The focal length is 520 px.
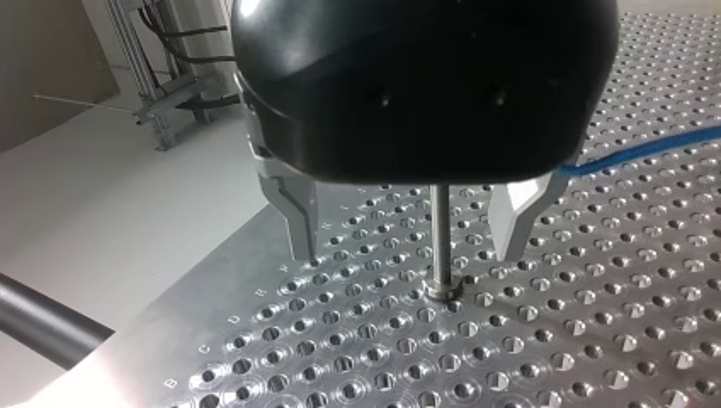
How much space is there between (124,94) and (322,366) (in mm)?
2574

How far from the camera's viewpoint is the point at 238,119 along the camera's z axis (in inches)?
81.46

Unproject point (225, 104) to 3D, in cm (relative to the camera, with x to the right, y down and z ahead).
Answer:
(-54.3, -44.5, 199.3)

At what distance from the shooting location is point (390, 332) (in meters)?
0.23

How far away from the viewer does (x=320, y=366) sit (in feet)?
0.73

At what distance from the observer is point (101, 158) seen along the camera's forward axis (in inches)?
76.56

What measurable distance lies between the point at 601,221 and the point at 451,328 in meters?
0.11

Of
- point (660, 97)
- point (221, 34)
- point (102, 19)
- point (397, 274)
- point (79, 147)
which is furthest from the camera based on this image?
point (102, 19)

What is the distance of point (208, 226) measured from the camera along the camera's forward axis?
1511 mm

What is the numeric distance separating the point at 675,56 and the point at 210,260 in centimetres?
41.4

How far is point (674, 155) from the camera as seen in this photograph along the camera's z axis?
1.054 feet

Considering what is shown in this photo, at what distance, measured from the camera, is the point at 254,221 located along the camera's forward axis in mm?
317

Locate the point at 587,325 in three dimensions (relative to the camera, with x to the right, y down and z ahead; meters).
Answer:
(0.096, 0.046, 0.224)

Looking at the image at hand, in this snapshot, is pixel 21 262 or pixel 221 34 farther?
pixel 221 34

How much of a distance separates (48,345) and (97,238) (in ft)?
4.53

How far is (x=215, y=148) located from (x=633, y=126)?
172.1 centimetres

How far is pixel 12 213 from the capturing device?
1.72 metres

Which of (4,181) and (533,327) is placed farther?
(4,181)

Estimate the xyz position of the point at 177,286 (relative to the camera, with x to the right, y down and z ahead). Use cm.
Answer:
(-10.0, 3.5, 27.5)

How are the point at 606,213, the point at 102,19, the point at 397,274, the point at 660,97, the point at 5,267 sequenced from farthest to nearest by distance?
1. the point at 102,19
2. the point at 5,267
3. the point at 660,97
4. the point at 606,213
5. the point at 397,274

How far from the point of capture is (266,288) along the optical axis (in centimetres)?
26.6

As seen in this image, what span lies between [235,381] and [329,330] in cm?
4.6

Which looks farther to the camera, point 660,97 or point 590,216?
point 660,97
